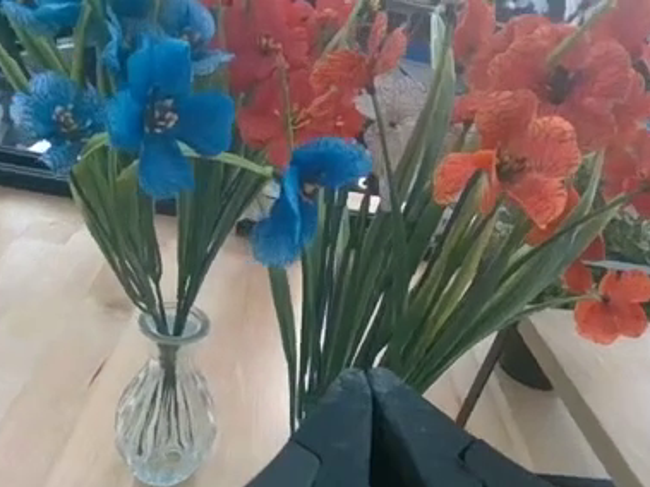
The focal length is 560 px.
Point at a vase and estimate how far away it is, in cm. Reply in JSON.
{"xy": [167, 429], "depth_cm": 32.2}
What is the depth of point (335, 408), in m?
0.09
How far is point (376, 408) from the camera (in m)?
0.09
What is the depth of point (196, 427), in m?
0.33
